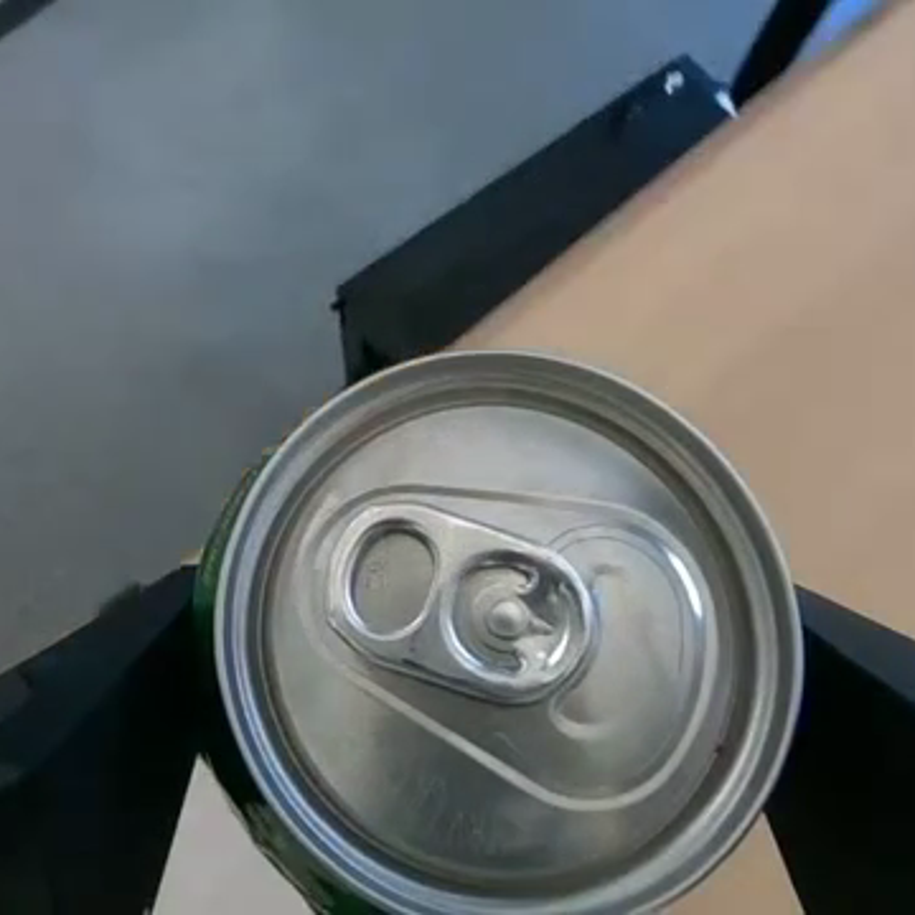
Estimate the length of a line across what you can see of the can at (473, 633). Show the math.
Physical size ≈ 5.9 cm
Edges: (204, 637), (799, 629)
Size in pixels = sqrt((799 - 204)^2 + (637 - 629)^2) = 595 px
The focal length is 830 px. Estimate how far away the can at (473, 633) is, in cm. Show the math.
Distance = focal length * physical size / size in pixels = 830 * 5.9 / 595 = 8.2 cm
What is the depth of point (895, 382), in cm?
23.4
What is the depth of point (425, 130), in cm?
133.6
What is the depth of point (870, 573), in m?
0.220
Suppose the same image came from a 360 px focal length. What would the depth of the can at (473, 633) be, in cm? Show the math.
Distance = focal length * physical size / size in pixels = 360 * 5.9 / 595 = 3.6 cm
